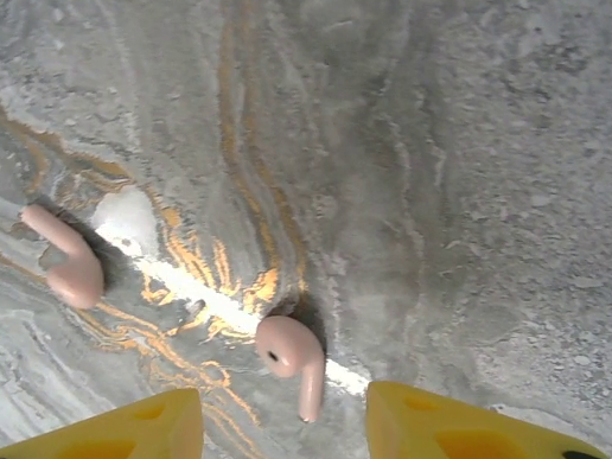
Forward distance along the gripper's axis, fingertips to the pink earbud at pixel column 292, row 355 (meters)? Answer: 0.02
